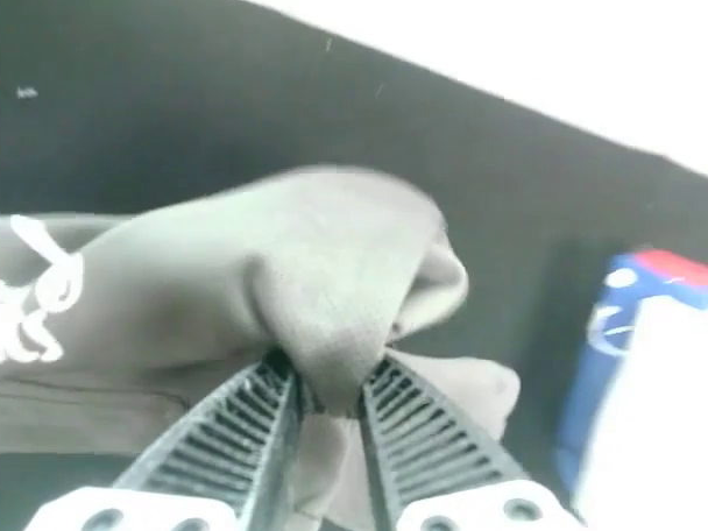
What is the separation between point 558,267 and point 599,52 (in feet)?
0.557

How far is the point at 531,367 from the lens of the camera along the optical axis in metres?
0.334

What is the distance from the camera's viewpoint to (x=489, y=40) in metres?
0.403

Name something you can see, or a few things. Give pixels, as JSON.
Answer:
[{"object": "shirt", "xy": [310, 268]}]

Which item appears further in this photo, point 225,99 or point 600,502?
point 225,99

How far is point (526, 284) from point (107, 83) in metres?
0.332

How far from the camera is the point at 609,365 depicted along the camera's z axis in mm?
288

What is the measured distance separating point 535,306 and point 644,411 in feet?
0.313

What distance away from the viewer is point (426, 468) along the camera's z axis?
0.088 m

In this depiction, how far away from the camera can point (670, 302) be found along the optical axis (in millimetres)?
291

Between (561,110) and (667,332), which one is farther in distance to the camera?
(561,110)

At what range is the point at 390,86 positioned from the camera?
40.1cm

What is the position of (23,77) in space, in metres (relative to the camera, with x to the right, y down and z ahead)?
(-0.241, -0.137, 0.383)

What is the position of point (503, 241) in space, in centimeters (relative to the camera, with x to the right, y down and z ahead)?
(10.2, -1.6, 36.3)

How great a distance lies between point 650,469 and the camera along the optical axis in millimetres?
259

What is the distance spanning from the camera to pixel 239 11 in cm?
41.4

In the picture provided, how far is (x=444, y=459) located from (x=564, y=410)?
9.90 inches
